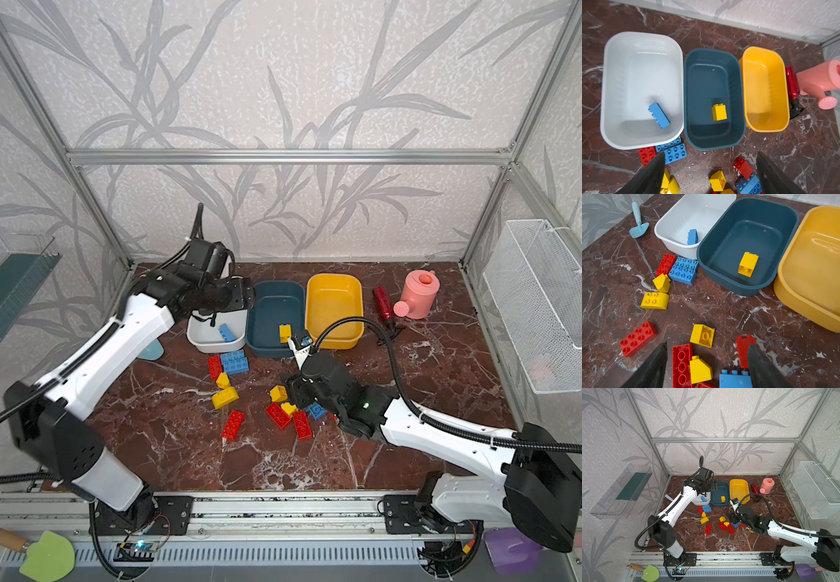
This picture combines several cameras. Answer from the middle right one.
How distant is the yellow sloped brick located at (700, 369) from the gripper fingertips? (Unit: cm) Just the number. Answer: 13.5
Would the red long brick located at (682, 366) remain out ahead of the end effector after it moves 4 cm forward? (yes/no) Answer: Yes.
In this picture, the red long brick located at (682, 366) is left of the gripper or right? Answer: left
